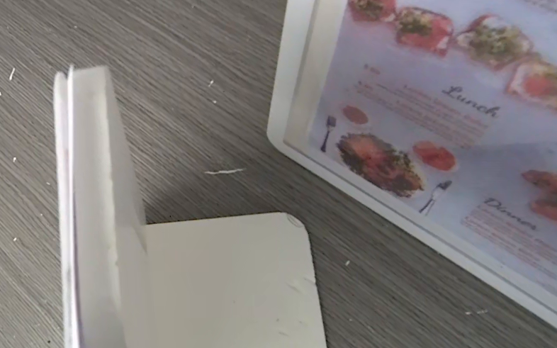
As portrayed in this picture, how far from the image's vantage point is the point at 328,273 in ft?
0.958

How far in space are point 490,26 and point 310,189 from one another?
5.79 inches

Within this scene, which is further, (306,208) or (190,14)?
(190,14)

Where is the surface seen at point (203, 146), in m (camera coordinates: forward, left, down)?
(0.313, 0.049, -0.017)

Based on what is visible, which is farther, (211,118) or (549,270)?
(211,118)

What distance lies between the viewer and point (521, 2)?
159 mm

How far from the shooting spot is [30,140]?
0.325m

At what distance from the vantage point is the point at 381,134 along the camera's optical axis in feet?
0.774

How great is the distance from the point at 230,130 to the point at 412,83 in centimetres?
13.5

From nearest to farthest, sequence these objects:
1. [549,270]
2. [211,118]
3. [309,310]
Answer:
[549,270] → [309,310] → [211,118]

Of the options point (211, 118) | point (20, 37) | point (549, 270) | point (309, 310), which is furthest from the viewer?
point (20, 37)

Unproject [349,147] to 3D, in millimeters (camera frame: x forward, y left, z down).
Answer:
(255, -29, -11)

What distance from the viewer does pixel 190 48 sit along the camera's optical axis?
12.89 inches

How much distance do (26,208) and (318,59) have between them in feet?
0.744

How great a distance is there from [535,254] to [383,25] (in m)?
0.115

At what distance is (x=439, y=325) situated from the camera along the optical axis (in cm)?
28.4

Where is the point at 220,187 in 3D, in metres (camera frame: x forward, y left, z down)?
(0.306, 0.037, 0.008)

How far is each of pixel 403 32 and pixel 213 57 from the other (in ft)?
0.536

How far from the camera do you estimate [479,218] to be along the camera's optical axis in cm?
24.6

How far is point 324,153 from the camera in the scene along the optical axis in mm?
273

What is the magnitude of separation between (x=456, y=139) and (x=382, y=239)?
93 millimetres

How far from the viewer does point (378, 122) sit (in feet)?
0.752

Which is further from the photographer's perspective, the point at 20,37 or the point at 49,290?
the point at 20,37
